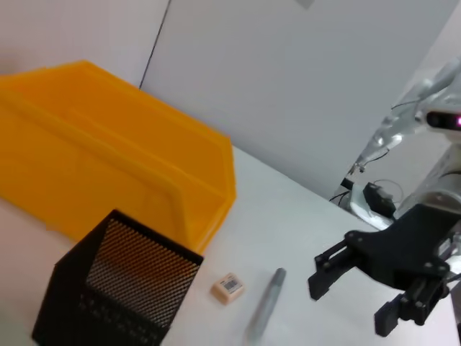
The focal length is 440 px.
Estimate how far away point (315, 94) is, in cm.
72.2
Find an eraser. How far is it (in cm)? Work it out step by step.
Position in the image: (227, 288)
Edge pixels: (219, 279), (236, 297)
Span in pixels = √((236 − 219)² + (297 − 279)²) = 25 px
True span ≈ 2.4 cm
Distance = focal length × true span / span in pixels = 440 × 2.4 / 25 = 42.2 cm
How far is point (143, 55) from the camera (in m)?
0.741
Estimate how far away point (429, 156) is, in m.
2.223
